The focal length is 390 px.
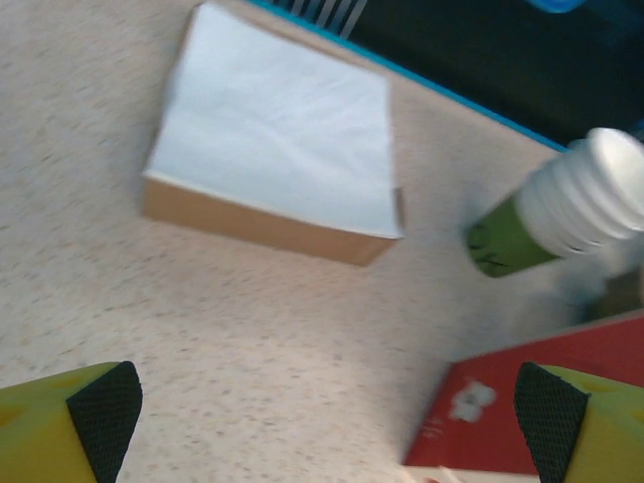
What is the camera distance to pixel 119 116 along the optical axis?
33.9 centimetres

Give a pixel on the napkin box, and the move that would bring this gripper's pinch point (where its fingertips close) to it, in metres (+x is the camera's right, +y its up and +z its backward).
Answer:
(273, 132), offset (-0.042, 0.125, -0.234)

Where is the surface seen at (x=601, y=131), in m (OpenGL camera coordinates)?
(0.227, 0.089, -0.315)

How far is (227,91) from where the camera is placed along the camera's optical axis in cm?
32.7

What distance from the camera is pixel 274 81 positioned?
0.354m

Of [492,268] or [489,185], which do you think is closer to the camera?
[492,268]

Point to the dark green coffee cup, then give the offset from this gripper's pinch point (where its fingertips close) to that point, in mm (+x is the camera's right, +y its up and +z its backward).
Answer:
(508,240), offset (178, 34, -281)

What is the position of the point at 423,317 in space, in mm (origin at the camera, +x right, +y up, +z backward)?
(98, -74, -379)

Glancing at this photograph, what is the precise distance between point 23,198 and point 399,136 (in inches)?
15.30

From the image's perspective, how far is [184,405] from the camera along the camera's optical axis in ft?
0.866

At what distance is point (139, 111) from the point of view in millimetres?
350

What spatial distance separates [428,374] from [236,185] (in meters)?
0.235

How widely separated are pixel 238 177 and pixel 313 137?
8.5 cm

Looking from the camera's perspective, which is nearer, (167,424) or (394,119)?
(167,424)

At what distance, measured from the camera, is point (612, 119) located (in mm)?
629

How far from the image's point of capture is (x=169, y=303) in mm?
289

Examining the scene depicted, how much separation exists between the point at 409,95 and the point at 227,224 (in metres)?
0.350

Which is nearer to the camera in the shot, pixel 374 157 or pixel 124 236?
pixel 124 236

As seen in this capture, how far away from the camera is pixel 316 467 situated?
0.281 metres
